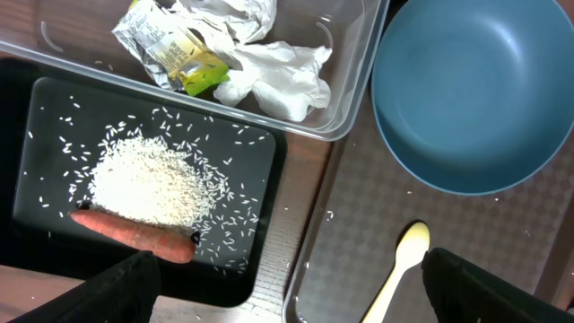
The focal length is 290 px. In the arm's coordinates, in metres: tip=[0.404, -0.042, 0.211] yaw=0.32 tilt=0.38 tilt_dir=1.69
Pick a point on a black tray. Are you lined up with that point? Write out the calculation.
Black tray: at (56, 248)
Going straight down, the gripper lands at: (271, 176)
Error right in the picture ~ -0.226 m
Error up in the picture ~ -0.077 m
Picture right, in the arm's axes = (cos(yaw), sin(yaw)) = (cos(0.32), sin(0.32)) = (0.949, 0.315)
Picture up, in the arm's axes = (-sin(yaw), cos(yaw)) = (-0.315, 0.949)
Move = error right * picture right + error up * picture up = -0.226 * (0.949, 0.315) + (-0.077) * (-0.315, 0.949) = (-0.190, -0.144) m
Goal = tip + move = (0.404, -0.042) + (-0.190, -0.144) = (0.214, -0.186) m
Distance to move = sqrt((-0.190)**2 + (-0.144)**2) = 0.238 m
Lined up (within 0.02 m)? 0.238 >= 0.02, so no
